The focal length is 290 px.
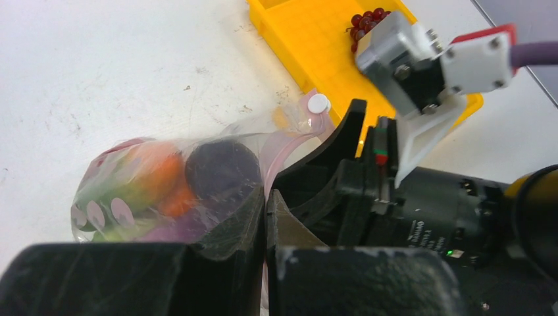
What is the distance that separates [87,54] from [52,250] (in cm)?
50.6

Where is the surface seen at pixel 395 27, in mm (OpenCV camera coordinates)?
(48, -55, 116)

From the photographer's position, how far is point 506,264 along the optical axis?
14.7 cm

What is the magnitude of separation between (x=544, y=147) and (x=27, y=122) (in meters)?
0.86

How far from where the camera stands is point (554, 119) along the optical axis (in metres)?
0.56

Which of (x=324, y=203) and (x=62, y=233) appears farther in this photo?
(x=62, y=233)

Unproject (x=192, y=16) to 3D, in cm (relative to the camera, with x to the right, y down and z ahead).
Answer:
(-14.5, -24.8, 48.4)

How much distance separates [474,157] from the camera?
1.633 feet

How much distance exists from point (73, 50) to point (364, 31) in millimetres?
462

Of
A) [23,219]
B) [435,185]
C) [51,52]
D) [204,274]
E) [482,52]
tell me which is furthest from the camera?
[51,52]

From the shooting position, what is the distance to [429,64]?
111 mm

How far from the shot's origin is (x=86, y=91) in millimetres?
411

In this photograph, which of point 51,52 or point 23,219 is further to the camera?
point 51,52

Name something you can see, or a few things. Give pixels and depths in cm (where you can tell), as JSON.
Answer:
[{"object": "zip-top bag", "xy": [151, 191]}, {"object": "white slider", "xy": [319, 103], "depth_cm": 20.4}]

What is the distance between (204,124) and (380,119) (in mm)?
304

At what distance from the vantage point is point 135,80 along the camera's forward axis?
430 millimetres

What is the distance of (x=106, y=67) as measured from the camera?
428 mm

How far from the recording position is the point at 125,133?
40.3 cm
